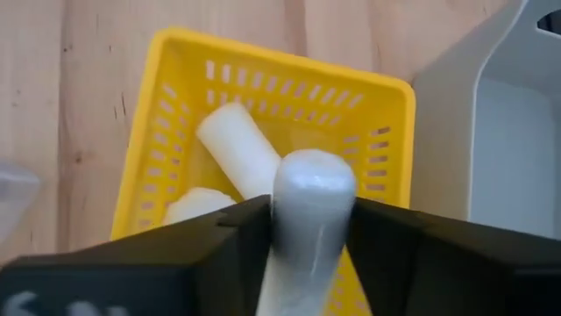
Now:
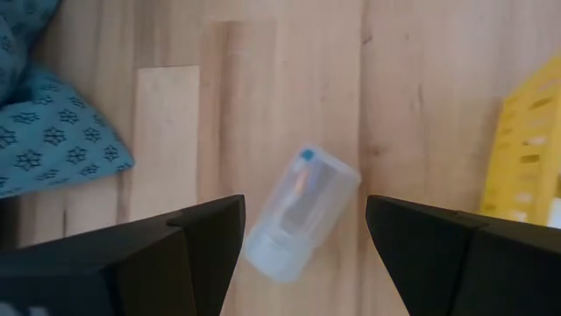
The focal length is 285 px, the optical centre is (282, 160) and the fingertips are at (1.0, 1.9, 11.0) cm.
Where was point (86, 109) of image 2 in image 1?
out of view
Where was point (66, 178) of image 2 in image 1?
out of view
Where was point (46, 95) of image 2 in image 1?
out of view
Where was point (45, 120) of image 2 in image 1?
out of view
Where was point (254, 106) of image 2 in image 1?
out of view
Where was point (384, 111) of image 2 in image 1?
[86, 119]
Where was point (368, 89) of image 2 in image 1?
[69, 98]
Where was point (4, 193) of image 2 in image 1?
out of view
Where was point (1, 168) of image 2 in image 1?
out of view
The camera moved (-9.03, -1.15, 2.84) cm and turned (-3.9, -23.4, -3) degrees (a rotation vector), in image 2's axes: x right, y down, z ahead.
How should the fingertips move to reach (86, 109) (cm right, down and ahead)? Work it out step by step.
In image 1: out of view, so can't triangulate
Depth ≈ 16.8 cm
Right of the camera ≈ -11.8 cm
Down from the camera ≈ -3.1 cm
From the fingertips = (right, down, depth) - fingertips = (-11.8, -3.1, 16.8) - (1.0, 1.9, 11.0) = (-12.8, -5.0, 5.8) cm
Between the fingers? no
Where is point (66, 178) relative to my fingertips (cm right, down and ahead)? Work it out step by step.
In image 1: out of view, so can't triangulate
Depth ≈ 15.3 cm
Right of the camera ≈ -11.8 cm
Down from the camera ≈ 1.0 cm
From the fingertips = (right, down, depth) - fingertips = (-11.8, 1.0, 15.3) - (1.0, 1.9, 11.0) = (-12.8, -0.9, 4.3) cm
Between the fingers? no
